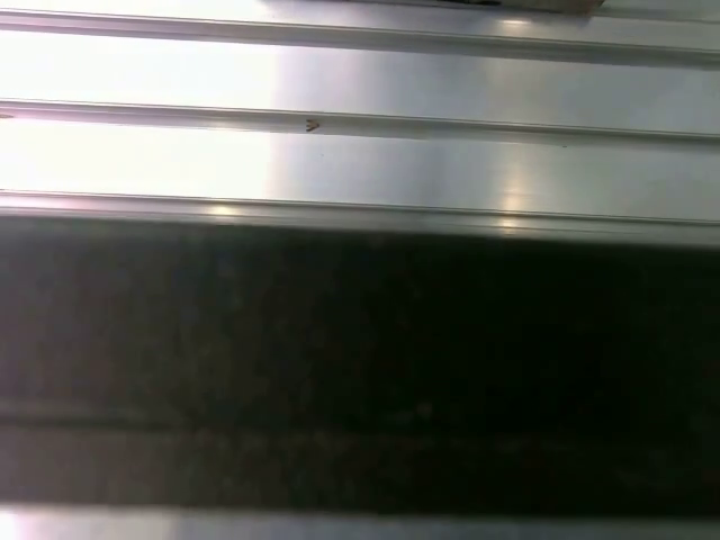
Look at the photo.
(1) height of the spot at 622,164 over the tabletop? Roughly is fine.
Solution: 0 inches.
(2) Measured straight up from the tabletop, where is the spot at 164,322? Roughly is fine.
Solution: 2 inches.
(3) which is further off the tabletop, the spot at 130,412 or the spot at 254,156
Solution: The spot at 130,412.
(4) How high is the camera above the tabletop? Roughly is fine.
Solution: 8 inches.
